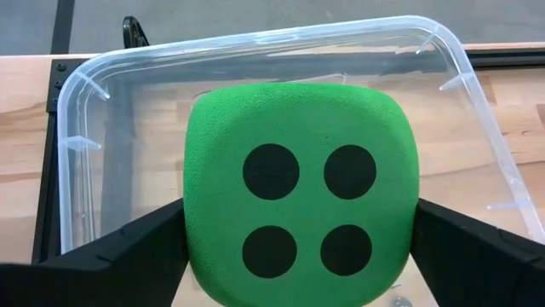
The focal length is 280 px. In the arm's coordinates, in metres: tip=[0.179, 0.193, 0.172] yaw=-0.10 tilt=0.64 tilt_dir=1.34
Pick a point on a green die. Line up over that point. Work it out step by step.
Green die: pixel (300, 192)
Spot straight below the gripper: (300, 203)
Offset right in the picture ~ -0.005 m
Offset up in the picture ~ 0.000 m
Picture right, in the arm's axes = (cos(yaw), sin(yaw)) = (cos(-0.10), sin(-0.10)) = (0.995, -0.100)
Picture up, in the arm's axes = (-sin(yaw), cos(yaw)) = (0.100, 0.995)
Move = offset right * picture right + offset up * picture up = -0.005 * (0.995, -0.100) + 0.000 * (0.100, 0.995) = (-0.005, 0.001) m
Target = tip + move = (0.179, 0.193) + (-0.005, 0.001) = (0.174, 0.194) m
Distance to move = sqrt((-0.005)**2 + 0.001**2) = 0.005 m
Lined up already (within 0.02 m)? 0.005 < 0.02, so yes
